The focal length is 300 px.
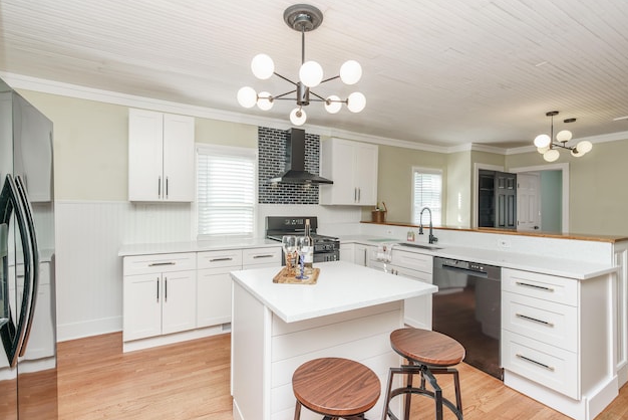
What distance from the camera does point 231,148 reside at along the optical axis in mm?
3989

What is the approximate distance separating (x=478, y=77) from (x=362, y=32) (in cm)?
143

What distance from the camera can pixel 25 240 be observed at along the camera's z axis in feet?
3.80

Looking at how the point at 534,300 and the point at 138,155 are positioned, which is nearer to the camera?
the point at 534,300

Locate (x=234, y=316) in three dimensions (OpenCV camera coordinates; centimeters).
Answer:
(-54, 72, 205)

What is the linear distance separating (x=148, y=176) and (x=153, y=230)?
0.68 meters

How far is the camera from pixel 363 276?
2.04 metres

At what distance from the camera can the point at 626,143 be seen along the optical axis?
474 cm

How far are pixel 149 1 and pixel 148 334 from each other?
2.81m

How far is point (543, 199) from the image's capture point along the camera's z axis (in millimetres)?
6902

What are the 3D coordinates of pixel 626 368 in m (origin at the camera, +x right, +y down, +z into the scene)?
(2.54, 1.28, 2.50)

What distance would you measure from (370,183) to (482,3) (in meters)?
3.18

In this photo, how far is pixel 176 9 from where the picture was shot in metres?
1.88

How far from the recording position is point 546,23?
2.01 metres

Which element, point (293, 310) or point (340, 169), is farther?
point (340, 169)

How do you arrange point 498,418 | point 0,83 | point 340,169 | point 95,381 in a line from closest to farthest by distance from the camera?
1. point 0,83
2. point 498,418
3. point 95,381
4. point 340,169

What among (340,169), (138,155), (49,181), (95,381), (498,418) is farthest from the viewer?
(340,169)

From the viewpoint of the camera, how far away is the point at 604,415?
6.92 ft

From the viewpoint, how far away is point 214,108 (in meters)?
3.79

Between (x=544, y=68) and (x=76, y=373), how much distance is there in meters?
4.75

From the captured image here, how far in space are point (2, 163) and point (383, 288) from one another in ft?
5.85

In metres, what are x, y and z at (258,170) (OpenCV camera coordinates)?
(-0.77, -0.55, 4.20)

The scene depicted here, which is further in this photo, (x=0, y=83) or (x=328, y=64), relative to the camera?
(x=328, y=64)
